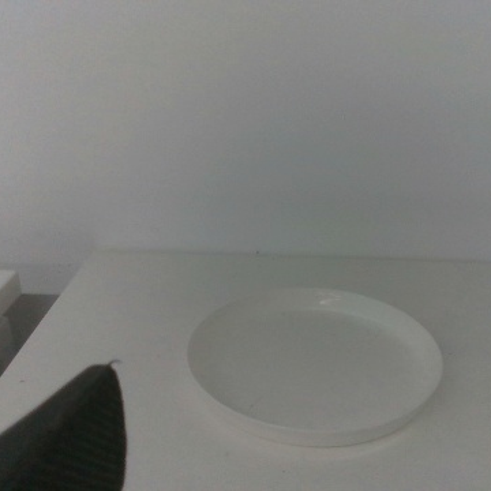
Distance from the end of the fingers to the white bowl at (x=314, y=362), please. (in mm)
~367 mm
